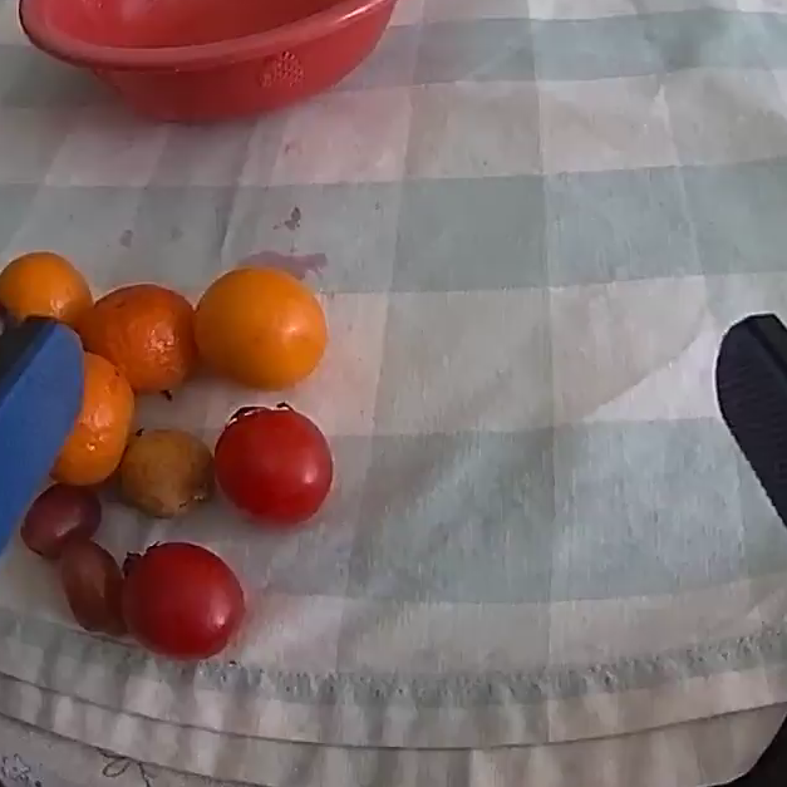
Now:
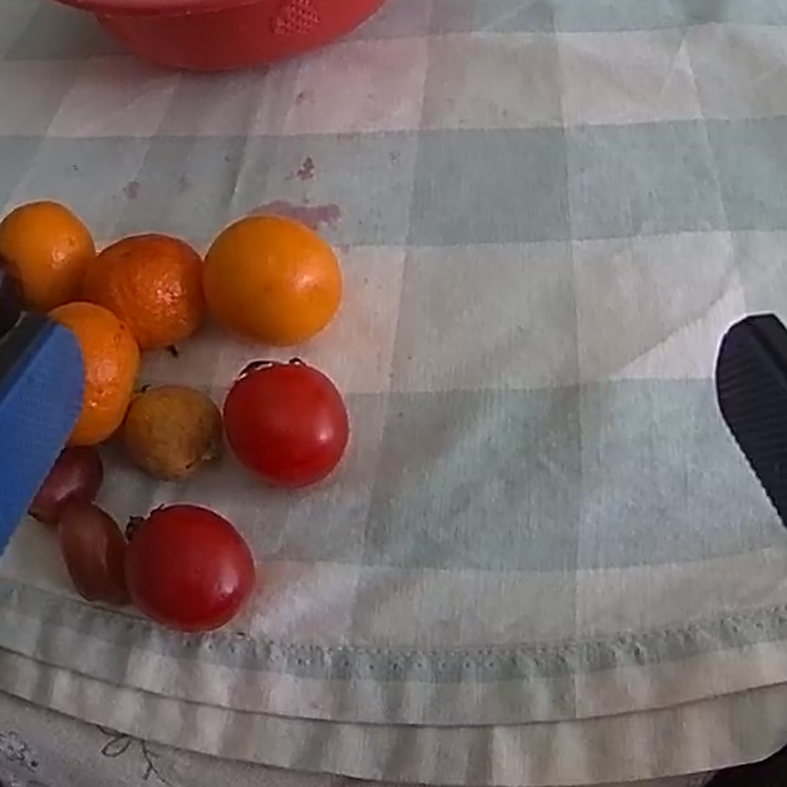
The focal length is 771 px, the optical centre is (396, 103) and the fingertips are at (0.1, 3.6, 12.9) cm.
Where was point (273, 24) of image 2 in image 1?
[260, 78]
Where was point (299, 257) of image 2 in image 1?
[285, 308]
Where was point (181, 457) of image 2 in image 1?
[175, 497]
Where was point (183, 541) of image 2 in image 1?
[177, 575]
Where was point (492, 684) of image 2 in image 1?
[470, 710]
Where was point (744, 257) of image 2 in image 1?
[717, 301]
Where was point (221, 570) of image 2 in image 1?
[213, 602]
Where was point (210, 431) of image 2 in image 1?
[202, 472]
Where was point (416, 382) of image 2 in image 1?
[398, 425]
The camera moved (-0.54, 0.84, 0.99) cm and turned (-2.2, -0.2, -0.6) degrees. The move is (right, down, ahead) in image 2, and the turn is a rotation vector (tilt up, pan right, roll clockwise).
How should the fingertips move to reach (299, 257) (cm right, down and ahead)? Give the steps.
In image 1: (285, 308)
Lens distortion: too large to triangulate
Depth ≈ 21.0 cm
Right of the camera = (x - centre x) · depth / focal length = (299 - 396) · 21.0 / 771 = -2.6 cm
Down from the camera = (y - centre y) · depth / focal length = (257 - 103) · 21.0 / 771 = 4.2 cm
Offset = (right, down, depth) - fingertips = (-2.6, 4.2, 21.0) - (0.1, 3.6, 12.9) = (-2.7, 0.6, 8.1) cm
Between the fingers? no
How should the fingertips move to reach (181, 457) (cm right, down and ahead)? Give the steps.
In image 1: (175, 497)
Lens distortion: too large to triangulate
Depth ≈ 18.0 cm
Right of the camera ≈ -5.6 cm
Down from the camera ≈ 9.2 cm
Offset = (right, down, depth) - fingertips = (-5.6, 9.2, 18.0) - (0.1, 3.6, 12.9) = (-5.7, 5.6, 5.1) cm
Between the fingers? no
